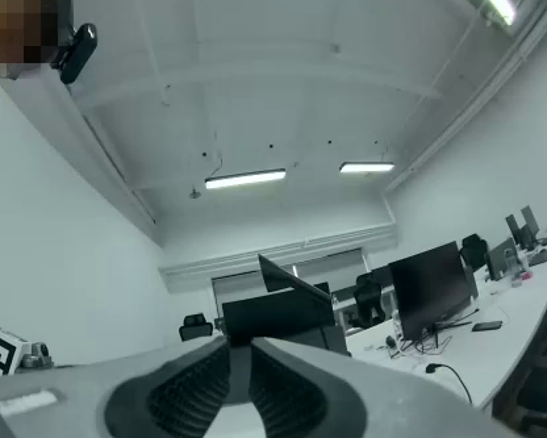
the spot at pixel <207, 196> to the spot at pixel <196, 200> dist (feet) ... 0.8
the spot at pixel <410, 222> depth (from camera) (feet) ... 13.9
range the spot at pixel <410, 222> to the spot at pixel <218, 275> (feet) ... 14.5
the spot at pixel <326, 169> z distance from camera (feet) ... 13.9
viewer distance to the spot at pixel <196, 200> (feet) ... 12.6
